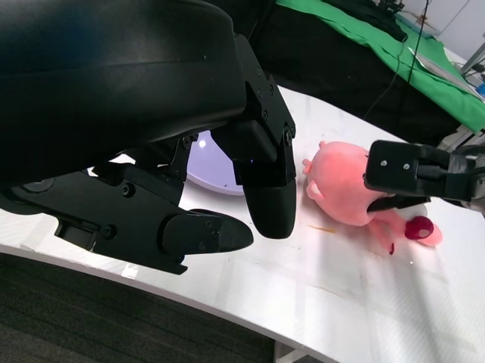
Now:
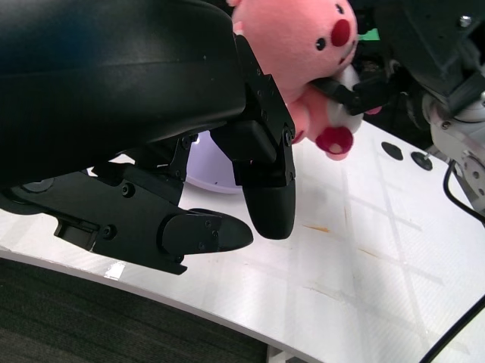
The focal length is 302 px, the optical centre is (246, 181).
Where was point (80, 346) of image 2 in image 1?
[90, 347]
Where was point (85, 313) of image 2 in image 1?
[94, 315]
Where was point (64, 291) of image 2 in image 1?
[73, 293]
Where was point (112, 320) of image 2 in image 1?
[121, 321]
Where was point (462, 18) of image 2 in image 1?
moved
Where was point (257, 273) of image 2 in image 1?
[266, 272]
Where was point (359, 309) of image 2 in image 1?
[367, 308]
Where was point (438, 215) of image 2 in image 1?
[444, 216]
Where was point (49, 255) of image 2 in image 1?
[69, 254]
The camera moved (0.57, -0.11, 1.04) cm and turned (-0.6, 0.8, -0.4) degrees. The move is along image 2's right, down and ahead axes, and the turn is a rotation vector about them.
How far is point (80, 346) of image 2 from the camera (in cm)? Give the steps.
In image 1: (90, 347)
Lens distortion: small
Without the rotation = (90, 347) rotated by (0.6, -0.8, 0.4) degrees = (84, 343)
Shift in x = 84 − 80 = 4 px, too small to triangulate
Depth by eye ≈ 75.9 cm
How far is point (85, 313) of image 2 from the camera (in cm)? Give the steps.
In image 1: (94, 315)
Lens distortion: small
Without the rotation = (94, 315) rotated by (0.6, -0.8, 0.4) degrees = (88, 311)
Shift in x = 88 − 85 = 3 px, too small to triangulate
Depth by eye ≈ 81.0 cm
